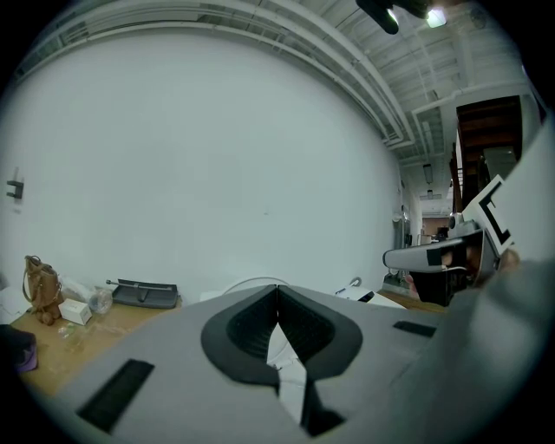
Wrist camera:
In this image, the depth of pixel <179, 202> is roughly 46.8 cm.
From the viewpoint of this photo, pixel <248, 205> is 61.0 cm away.
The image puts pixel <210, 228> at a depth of 52.9 cm.
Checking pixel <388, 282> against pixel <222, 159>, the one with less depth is pixel <222, 159>.
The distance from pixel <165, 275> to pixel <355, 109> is 235.9 cm.
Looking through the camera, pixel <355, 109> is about 121.9 cm away.
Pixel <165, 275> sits 43.3 cm from the camera.
